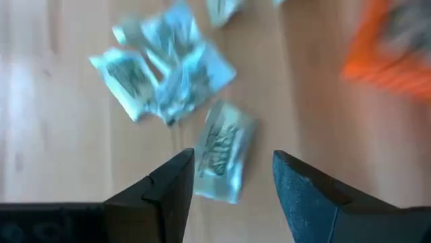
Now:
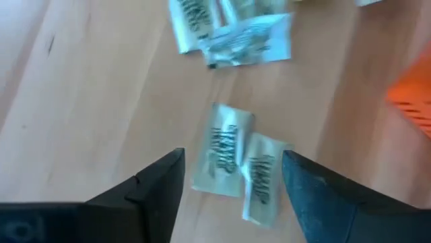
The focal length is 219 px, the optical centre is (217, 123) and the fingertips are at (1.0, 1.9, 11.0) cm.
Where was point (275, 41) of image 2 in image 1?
[214, 68]
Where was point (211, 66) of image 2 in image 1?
[170, 123]
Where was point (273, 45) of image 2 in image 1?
[215, 72]
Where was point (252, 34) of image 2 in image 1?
[189, 74]
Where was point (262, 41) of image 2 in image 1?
[202, 75]
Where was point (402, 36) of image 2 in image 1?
[331, 12]
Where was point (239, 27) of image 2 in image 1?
[175, 75]
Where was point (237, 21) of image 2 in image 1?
[171, 71]
